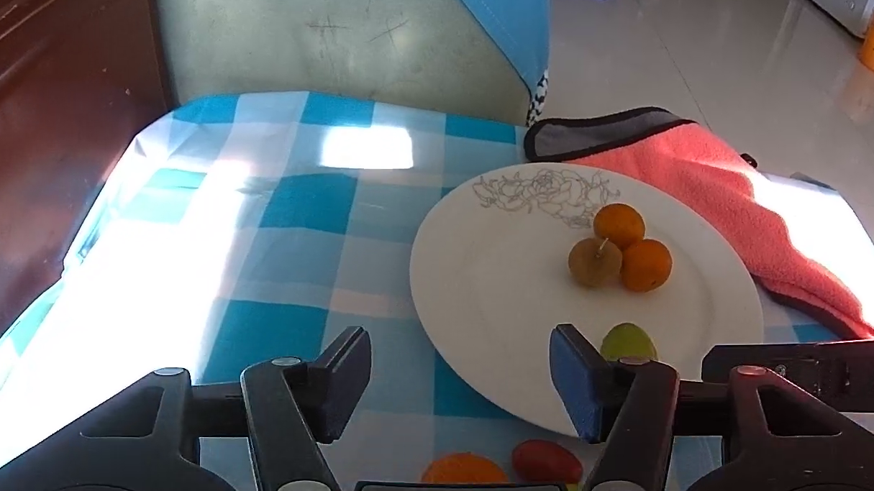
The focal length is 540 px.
The green fruit at pixel column 627, row 339 has a depth from the camera of 239 mm.
The brown fruit at pixel column 595, row 262 is roughly 31 mm across.
From the lens, the white plate at pixel column 491, row 287 is about 288 mm away.
The distance between the camera and the orange fruit at pixel column 647, row 262 comes out to 284 mm.
